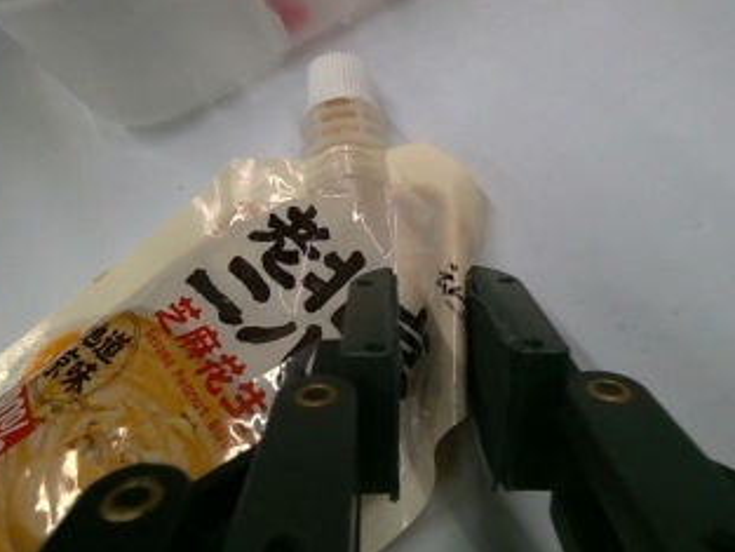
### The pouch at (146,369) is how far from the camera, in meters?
About 0.107 meters from the camera.

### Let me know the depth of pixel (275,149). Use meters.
Estimated at 0.150 meters.

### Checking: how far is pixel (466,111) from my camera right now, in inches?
About 5.6 inches.

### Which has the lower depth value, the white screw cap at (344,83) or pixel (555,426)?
That would be pixel (555,426).

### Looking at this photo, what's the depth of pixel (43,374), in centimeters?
It's about 11.3 centimeters away.

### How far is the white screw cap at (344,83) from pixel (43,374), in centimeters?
Close to 9.7 centimeters.

